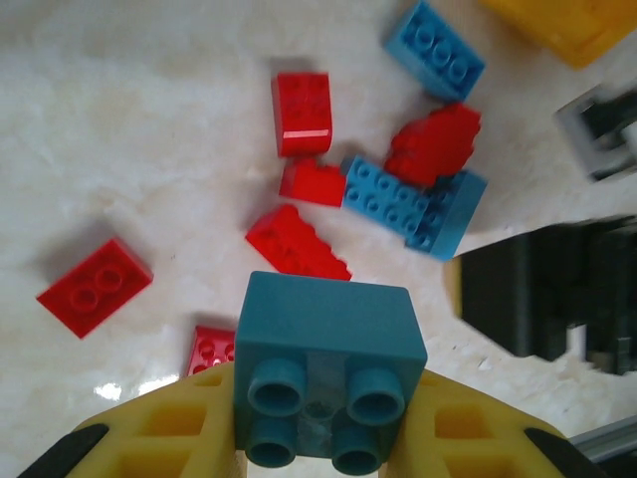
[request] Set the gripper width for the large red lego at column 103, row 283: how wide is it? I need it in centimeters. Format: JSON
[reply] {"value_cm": 3}
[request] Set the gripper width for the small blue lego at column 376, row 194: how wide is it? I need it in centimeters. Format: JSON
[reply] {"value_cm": 3}
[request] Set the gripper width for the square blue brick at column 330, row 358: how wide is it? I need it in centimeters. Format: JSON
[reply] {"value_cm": 3}
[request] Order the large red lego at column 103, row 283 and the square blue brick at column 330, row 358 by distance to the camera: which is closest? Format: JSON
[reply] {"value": "square blue brick"}
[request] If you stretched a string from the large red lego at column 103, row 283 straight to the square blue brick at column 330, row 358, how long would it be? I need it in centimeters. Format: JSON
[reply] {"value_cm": 18}
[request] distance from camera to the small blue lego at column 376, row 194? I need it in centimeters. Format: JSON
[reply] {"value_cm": 26}
